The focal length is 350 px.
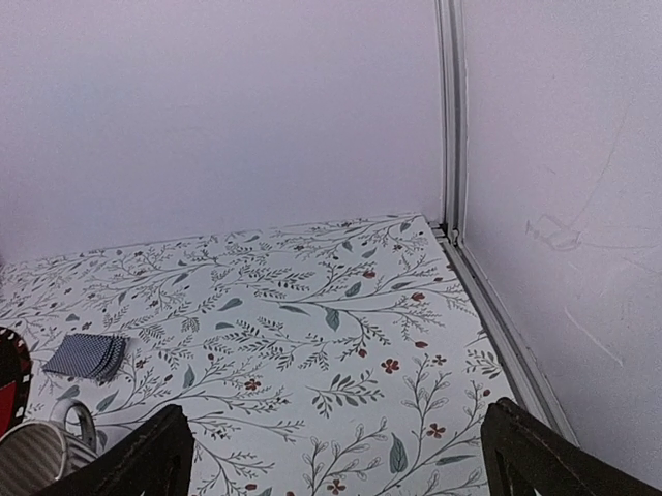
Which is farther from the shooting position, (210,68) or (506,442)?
(210,68)

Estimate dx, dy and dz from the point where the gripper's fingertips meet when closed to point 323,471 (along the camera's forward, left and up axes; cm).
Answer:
(12.7, 0.8, -11.1)

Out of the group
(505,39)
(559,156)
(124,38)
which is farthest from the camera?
(124,38)

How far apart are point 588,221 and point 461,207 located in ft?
1.009

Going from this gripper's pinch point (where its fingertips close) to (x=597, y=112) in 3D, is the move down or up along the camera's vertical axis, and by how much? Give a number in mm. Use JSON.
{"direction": "up", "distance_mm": 150}

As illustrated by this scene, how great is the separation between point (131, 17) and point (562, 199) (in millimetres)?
616

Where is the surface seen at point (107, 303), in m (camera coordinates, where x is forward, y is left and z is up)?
(0.436, 0.328, -0.083)

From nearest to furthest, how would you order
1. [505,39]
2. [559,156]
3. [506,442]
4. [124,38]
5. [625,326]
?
[506,442] < [625,326] < [559,156] < [505,39] < [124,38]

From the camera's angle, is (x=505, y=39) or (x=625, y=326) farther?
(x=505, y=39)

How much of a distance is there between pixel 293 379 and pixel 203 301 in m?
0.183

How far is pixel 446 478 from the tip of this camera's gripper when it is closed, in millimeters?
174

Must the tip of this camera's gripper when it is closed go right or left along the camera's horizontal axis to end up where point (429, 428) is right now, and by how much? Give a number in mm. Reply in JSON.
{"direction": "right", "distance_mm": 74}

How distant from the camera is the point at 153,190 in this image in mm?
548

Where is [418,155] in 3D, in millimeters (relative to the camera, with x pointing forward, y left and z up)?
(529, -134, 142)

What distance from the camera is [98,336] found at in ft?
1.123

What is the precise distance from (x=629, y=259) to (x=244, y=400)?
1.065 feet

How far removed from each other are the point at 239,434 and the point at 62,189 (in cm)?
58.7

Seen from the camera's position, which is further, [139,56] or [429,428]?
[139,56]

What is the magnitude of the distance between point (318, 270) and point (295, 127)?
0.217 metres

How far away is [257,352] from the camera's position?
0.337m

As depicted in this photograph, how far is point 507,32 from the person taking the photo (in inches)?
11.63

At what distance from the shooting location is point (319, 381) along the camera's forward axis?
29.9 centimetres

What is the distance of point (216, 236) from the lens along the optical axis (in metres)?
0.586

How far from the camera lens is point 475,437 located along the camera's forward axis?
8.91 inches

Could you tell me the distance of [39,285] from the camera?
502 mm

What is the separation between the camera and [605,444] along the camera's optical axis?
0.614ft

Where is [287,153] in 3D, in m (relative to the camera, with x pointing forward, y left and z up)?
(0.526, 0.070, 0.142)
